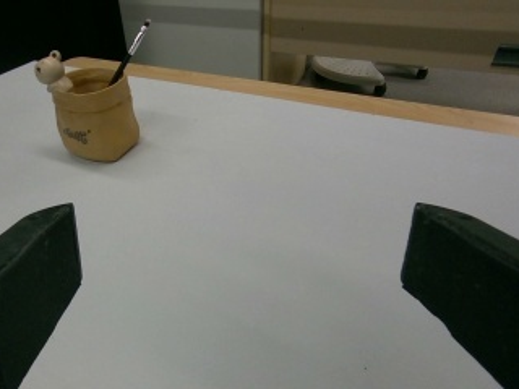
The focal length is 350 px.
The range from the camera to the pen seen at (133, 47) is 0.356 metres.
The distance from the camera to the tan holder cup comes out to 0.342 metres.
The real-world width of the tan holder cup is close to 0.079 metres.
